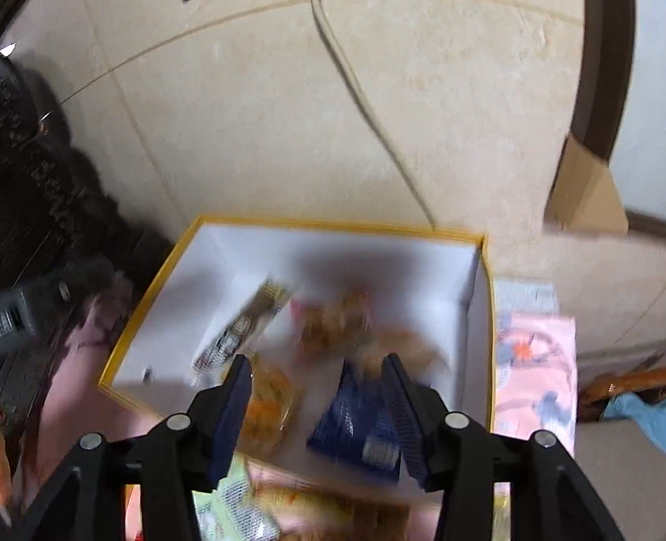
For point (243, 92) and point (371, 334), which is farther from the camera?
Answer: point (371, 334)
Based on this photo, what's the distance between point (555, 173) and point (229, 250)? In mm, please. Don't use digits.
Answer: three hundred seventy-three millimetres
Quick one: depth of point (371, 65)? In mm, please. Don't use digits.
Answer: two hundred four millimetres
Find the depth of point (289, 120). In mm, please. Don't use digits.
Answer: two hundred sixty-one millimetres
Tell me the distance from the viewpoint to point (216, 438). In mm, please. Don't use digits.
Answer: sixty-seven millimetres
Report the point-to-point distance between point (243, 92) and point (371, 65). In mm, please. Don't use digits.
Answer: one hundred fourteen millimetres
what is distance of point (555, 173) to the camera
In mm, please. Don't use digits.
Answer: two hundred forty millimetres
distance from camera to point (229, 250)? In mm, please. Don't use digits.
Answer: three hundred sixty-seven millimetres
